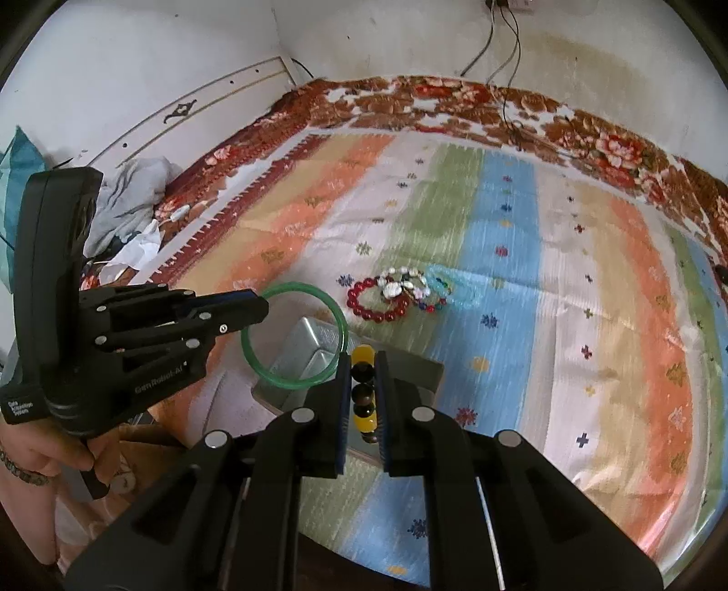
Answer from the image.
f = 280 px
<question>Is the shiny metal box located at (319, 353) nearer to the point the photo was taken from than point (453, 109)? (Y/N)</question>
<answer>Y.</answer>
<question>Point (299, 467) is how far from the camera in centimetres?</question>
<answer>6.4 centimeters.</answer>
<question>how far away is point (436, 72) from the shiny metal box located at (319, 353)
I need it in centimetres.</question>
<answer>108.7 centimeters.</answer>
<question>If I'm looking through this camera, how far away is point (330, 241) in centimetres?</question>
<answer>41.5 centimeters.</answer>
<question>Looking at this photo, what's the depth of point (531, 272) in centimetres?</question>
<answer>33.3 centimeters.</answer>
